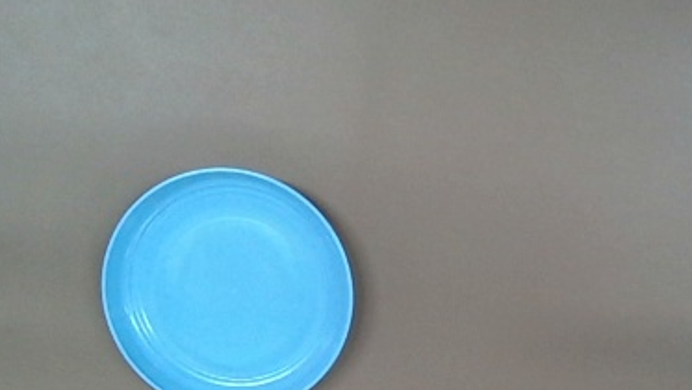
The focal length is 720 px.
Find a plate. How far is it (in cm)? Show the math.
Position in the image: (229, 290)
Opposite edges: (137, 201), (317, 381)
Size in pixels = sqrt((317 - 137)^2 + (381 - 201)^2) = 255 px
Real size ≈ 19.7 cm
Distance = focal length * real size / size in pixels = 720 * 19.7 / 255 = 55.6 cm
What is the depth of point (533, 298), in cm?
58.5
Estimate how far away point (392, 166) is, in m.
0.568
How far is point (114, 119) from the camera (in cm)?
56.3
